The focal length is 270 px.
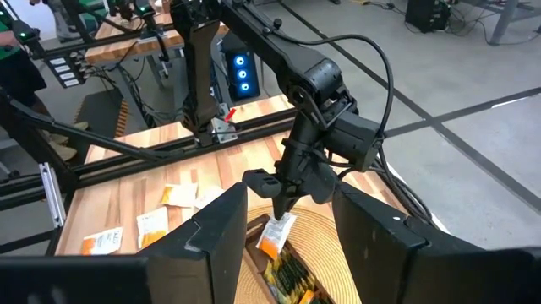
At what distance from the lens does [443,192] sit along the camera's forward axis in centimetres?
154.0

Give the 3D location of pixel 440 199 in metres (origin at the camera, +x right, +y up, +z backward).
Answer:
(0.954, -0.280, -1.511)

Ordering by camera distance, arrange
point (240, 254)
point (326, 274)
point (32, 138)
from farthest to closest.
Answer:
point (32, 138) > point (326, 274) > point (240, 254)

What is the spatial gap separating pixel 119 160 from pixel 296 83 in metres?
0.59

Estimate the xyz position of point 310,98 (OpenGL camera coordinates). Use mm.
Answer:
(56, 68, -370)

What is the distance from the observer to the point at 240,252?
9.1 centimetres

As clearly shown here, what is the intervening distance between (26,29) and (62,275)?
1955mm

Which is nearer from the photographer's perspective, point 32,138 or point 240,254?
point 240,254

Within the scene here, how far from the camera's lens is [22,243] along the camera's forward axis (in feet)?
5.36

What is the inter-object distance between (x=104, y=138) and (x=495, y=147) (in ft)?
7.02

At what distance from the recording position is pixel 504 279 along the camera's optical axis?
0.04 meters

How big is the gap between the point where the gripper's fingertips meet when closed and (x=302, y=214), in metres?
0.48

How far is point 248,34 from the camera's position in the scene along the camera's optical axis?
15.60 inches

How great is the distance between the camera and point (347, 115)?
1.278ft

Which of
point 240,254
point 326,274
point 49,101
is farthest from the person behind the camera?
point 49,101

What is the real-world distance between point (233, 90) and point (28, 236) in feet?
5.71

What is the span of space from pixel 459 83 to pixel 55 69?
292.3 centimetres

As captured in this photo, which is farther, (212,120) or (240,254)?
(212,120)

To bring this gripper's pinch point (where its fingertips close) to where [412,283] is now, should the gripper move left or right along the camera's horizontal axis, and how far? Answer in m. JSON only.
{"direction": "right", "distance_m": 0.020}

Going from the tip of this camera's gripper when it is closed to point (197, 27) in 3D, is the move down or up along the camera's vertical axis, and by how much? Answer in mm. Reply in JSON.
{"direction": "up", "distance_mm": 216}

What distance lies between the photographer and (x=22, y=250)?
5.242 feet

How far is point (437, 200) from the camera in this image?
4.967 feet

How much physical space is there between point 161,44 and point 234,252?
1.62 meters

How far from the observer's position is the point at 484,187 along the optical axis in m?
1.53

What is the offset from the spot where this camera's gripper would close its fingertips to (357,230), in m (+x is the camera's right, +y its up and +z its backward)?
(0.016, -0.006, 0.026)

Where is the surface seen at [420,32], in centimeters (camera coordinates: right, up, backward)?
(174.7, 134.6, -313.5)
